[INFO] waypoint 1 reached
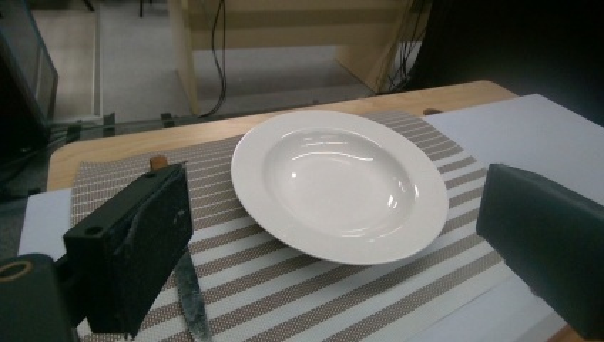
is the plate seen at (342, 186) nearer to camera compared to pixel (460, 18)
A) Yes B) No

A

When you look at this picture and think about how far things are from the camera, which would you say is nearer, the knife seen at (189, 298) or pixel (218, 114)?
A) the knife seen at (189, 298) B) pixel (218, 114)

A

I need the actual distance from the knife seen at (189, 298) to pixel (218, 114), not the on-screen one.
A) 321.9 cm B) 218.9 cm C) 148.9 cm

C

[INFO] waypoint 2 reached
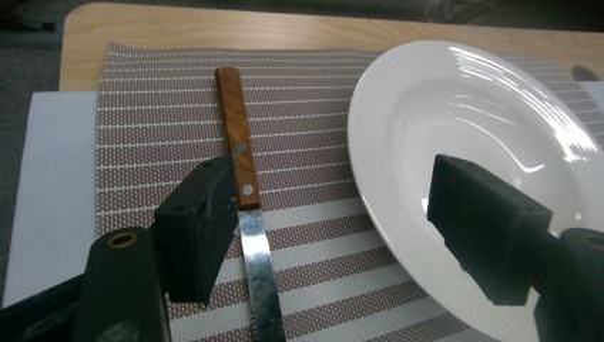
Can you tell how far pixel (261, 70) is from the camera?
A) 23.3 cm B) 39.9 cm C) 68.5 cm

A

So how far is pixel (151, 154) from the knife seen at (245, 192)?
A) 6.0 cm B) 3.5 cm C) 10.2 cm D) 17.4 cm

A

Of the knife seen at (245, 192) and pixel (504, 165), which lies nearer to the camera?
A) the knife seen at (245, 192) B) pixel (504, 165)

A

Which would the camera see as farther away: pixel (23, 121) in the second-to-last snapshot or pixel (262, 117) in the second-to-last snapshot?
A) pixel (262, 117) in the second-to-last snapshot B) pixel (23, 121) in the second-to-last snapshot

B

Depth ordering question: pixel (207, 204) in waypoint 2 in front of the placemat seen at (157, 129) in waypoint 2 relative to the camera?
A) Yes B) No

A

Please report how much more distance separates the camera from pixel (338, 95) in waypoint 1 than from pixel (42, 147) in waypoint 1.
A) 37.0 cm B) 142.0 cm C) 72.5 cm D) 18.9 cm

C

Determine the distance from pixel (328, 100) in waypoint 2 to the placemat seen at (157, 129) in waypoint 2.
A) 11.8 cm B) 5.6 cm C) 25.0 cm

A

